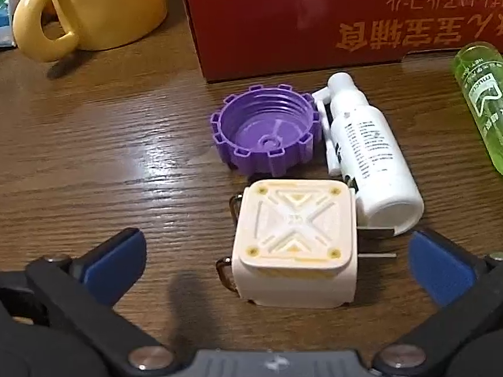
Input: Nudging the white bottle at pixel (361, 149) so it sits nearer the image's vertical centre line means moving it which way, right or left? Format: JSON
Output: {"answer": "left"}
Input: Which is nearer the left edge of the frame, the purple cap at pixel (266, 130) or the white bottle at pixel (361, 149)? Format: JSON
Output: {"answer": "the purple cap"}
